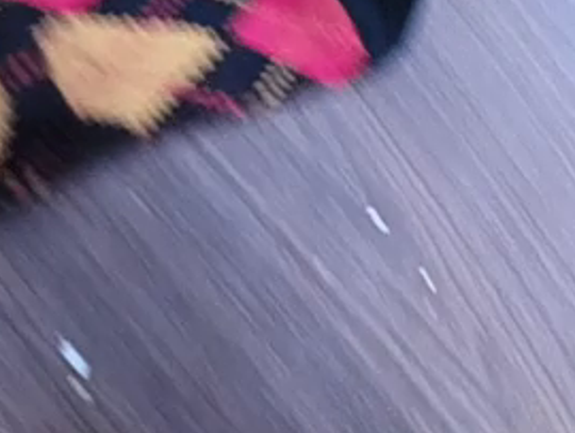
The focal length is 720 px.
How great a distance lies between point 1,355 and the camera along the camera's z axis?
0.423 feet

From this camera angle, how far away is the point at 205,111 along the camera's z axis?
0.571 ft

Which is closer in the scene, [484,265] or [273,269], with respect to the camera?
[273,269]

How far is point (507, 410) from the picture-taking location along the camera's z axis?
0.633 ft

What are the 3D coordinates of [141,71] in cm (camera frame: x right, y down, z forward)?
(-3.3, -3.3, 16.2)

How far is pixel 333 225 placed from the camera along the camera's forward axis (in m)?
0.183

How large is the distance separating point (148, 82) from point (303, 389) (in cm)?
7.9

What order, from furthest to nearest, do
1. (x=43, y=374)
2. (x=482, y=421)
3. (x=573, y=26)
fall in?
1. (x=573, y=26)
2. (x=482, y=421)
3. (x=43, y=374)

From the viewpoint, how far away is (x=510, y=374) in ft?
0.649

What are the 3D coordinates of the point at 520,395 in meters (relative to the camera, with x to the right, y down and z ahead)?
(0.068, 0.051, 0.197)

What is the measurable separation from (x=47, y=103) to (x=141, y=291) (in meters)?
0.044

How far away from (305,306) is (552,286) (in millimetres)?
96

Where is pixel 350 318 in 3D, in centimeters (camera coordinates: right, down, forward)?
(1.6, 2.5, 17.5)

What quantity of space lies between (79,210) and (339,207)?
0.069 metres

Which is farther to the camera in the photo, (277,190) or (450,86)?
(450,86)

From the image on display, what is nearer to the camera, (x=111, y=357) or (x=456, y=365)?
(x=111, y=357)

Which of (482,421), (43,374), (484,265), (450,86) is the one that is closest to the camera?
(43,374)

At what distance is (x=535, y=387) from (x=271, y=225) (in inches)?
3.77

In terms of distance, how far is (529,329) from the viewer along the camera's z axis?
209 mm

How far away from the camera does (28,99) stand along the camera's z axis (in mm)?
139

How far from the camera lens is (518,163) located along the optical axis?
0.771 feet

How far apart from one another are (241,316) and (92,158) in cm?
4.8

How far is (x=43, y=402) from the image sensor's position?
130 mm
